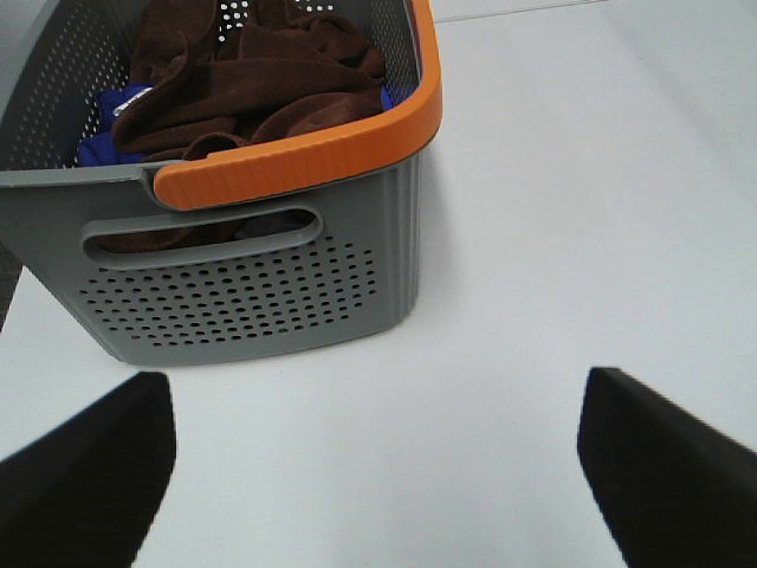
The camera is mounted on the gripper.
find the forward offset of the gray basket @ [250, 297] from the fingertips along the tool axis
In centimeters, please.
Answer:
Around 22.0 cm to go.
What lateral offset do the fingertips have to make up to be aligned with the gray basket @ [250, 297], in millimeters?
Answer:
Should be 73 mm to the left.
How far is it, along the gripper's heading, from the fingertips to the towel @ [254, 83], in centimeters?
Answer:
34.3 cm.
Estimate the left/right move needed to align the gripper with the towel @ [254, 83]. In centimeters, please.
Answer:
Something like 8.3 cm to the left.
